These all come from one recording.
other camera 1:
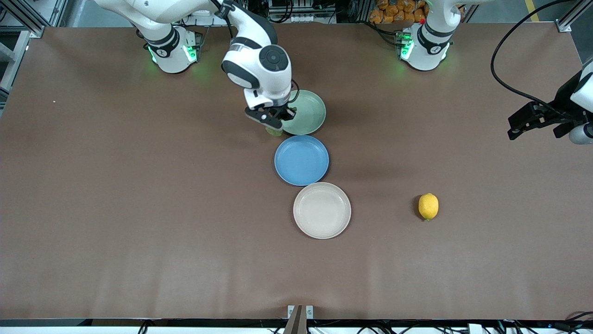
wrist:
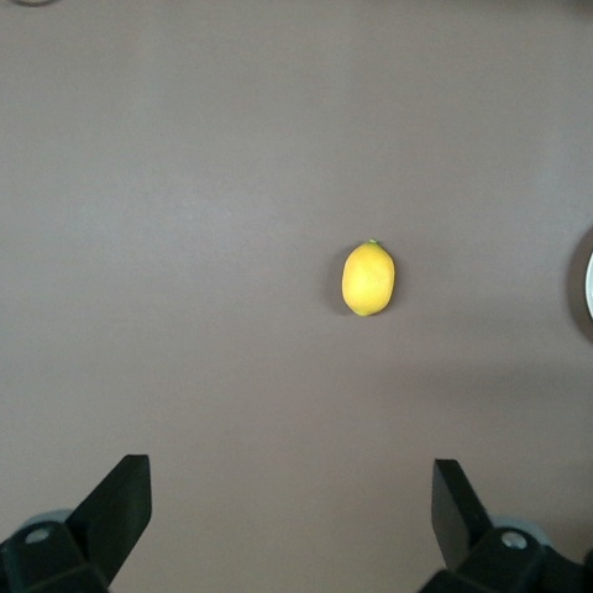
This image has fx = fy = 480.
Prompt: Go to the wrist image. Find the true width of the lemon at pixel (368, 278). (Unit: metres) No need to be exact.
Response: 0.06

